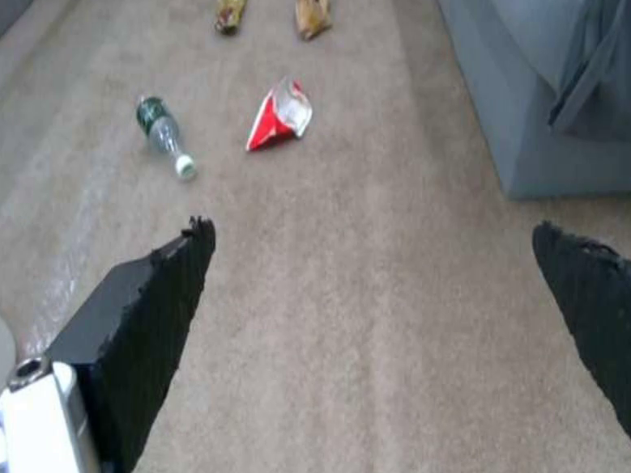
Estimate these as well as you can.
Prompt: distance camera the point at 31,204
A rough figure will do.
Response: About 76 cm

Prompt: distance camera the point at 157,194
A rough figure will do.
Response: About 73 cm

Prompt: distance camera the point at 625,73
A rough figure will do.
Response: About 40 cm

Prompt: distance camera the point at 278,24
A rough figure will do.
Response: About 104 cm

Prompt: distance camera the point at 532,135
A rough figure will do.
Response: About 53 cm

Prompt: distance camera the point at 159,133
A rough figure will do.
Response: About 75 cm

